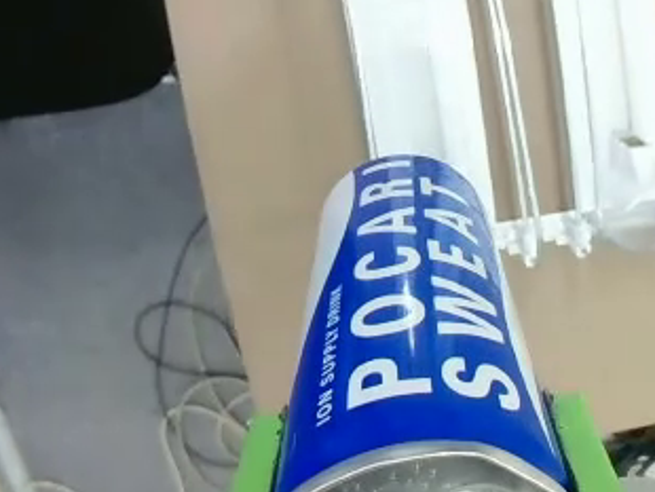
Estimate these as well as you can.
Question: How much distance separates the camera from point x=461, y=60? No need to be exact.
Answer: The camera is 42cm from point x=461, y=60.

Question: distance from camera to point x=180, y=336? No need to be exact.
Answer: Looks like 152cm.

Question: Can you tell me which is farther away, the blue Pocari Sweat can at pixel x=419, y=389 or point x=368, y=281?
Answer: That's point x=368, y=281.

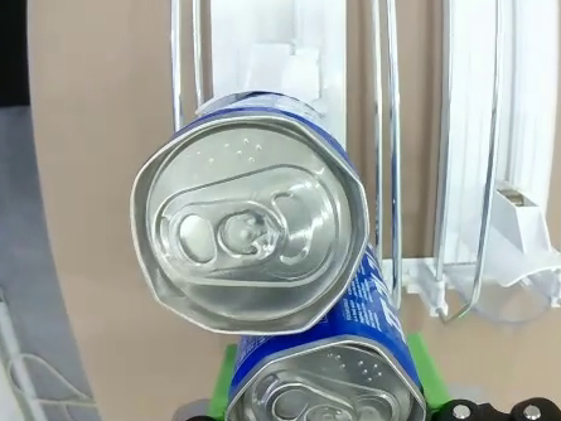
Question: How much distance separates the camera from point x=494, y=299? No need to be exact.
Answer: The camera is 26cm from point x=494, y=299.

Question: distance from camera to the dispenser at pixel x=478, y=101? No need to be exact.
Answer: Looks like 21cm.

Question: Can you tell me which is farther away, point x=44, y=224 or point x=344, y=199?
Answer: That's point x=44, y=224.

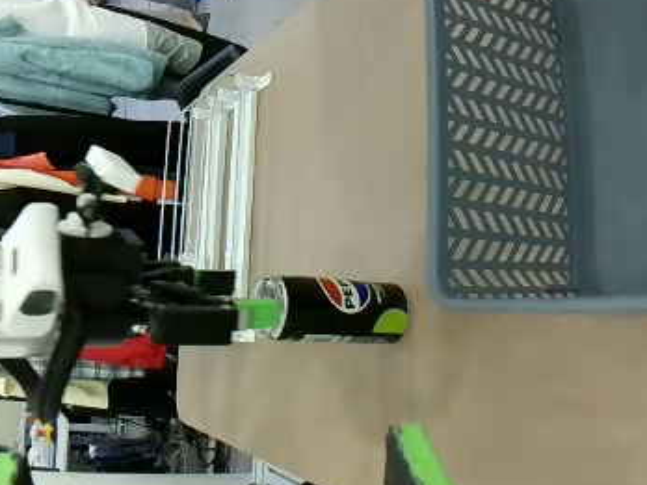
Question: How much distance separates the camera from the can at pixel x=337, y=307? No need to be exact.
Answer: The camera is 56cm from the can at pixel x=337, y=307.

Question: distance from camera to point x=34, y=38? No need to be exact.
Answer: Looks like 193cm.

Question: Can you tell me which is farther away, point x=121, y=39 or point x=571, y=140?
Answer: That's point x=121, y=39.

